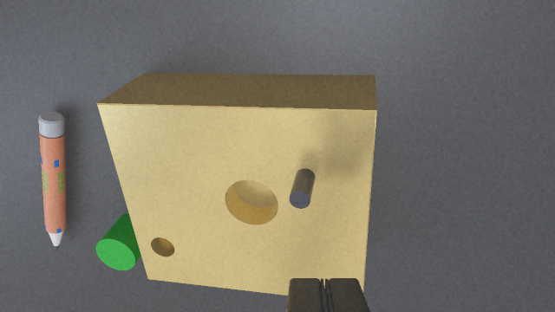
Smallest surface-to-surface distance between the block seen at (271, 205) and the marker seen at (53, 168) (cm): 5 centimetres
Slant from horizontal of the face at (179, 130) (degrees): 0 deg
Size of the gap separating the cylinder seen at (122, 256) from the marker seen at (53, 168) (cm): 3 centimetres
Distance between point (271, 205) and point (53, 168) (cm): 13 centimetres
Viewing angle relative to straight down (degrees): 32 deg
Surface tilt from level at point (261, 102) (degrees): 90 deg
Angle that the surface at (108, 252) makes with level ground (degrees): 0 deg
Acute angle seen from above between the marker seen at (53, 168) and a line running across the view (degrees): 74 deg
